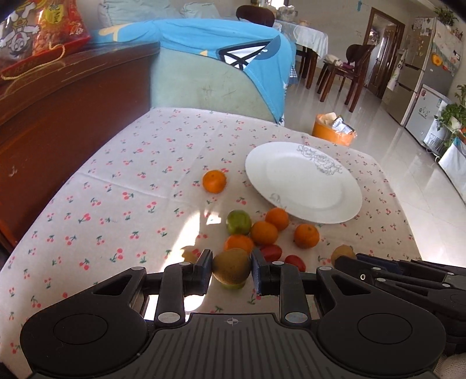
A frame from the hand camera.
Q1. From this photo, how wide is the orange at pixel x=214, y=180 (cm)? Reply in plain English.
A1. Somewhere near 3.2 cm.

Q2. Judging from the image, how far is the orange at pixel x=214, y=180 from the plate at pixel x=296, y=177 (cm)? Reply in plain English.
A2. ~14.4 cm

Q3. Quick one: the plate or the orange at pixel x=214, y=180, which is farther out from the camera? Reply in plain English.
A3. I'd go with the plate.

